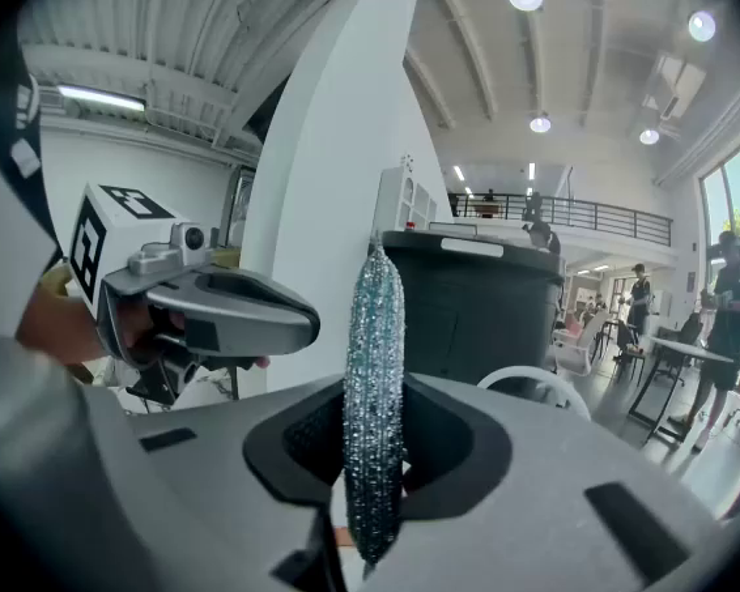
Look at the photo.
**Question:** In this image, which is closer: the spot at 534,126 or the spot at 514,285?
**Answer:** The spot at 514,285

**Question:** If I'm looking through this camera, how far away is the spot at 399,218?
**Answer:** Approximately 1.85 meters

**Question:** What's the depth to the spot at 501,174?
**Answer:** Approximately 4.69 meters

